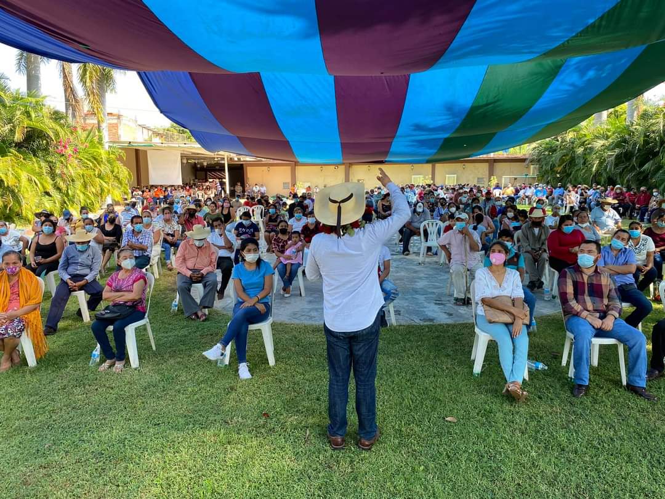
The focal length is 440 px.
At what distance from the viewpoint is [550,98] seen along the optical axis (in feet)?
15.3

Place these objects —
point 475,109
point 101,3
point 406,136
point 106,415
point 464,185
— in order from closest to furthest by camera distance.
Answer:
point 101,3, point 106,415, point 475,109, point 406,136, point 464,185

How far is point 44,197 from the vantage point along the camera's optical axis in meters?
14.1

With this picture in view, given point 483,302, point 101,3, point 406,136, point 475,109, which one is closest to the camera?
point 101,3

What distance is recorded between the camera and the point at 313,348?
185 inches

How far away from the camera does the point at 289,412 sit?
11.3 ft

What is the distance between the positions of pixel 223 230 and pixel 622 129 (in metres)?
19.6

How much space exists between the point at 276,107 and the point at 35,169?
12.9 m

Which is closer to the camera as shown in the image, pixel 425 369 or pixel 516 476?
pixel 516 476

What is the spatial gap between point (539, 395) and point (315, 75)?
3.50 m

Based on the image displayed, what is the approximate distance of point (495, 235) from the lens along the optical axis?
31.0 feet

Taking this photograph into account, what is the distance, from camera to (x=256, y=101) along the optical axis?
4742 mm

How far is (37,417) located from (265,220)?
7.17 metres

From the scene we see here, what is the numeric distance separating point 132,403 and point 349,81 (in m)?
3.56

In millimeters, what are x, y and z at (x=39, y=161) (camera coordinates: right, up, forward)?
(-9717, 2906, 14547)

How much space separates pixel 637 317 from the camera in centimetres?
467

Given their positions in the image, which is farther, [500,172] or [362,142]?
[500,172]

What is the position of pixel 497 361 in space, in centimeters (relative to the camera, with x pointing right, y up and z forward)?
(162, -110, 431)

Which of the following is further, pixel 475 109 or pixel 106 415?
pixel 475 109

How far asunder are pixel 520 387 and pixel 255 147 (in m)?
5.56

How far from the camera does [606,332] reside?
3840 millimetres

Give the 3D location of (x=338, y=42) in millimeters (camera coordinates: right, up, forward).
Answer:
(43, 1362, 2896)

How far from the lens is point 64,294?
549cm
